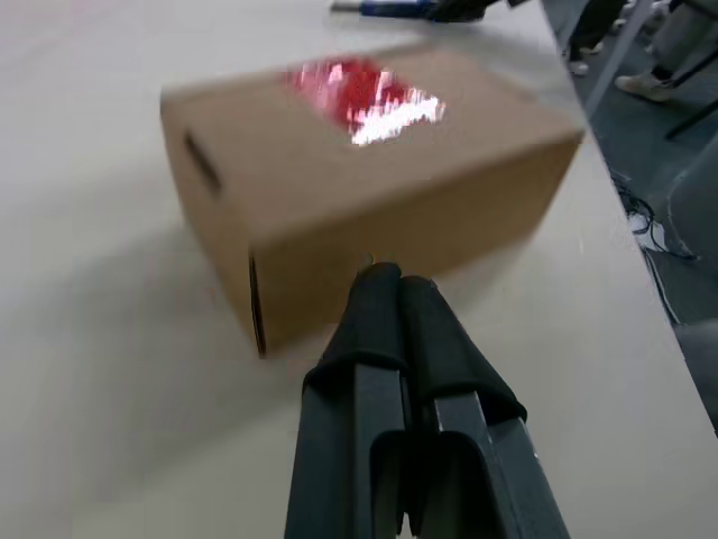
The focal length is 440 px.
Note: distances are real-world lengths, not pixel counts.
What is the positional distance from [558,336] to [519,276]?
0.108ft

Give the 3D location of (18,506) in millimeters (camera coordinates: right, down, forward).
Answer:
(-99, 68, 127)

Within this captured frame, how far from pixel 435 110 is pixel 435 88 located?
0.80 inches

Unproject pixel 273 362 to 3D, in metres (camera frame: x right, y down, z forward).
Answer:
(-0.031, 0.033, 0.163)

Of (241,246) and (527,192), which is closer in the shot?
(241,246)

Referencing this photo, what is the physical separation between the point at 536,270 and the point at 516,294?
0.067 feet

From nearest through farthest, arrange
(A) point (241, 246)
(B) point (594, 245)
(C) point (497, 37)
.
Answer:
1. (A) point (241, 246)
2. (B) point (594, 245)
3. (C) point (497, 37)

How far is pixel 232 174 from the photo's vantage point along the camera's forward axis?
0.139m

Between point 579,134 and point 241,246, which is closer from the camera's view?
point 241,246

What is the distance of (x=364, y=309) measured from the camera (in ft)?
0.255

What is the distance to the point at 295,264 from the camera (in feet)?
0.436

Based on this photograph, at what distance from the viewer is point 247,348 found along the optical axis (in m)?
0.167

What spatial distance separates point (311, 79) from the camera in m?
0.184

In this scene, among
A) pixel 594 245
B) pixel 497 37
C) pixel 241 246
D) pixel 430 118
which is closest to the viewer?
pixel 241 246

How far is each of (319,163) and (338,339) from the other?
3.51 inches

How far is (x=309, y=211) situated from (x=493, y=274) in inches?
4.14

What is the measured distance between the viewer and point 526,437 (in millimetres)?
61

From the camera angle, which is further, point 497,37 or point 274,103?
point 497,37

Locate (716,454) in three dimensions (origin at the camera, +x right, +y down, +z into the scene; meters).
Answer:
(0.125, 0.064, 0.152)

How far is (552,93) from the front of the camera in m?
0.329

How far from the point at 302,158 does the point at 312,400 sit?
0.102 m

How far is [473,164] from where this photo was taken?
0.505ft

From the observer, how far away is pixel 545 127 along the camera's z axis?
174 mm
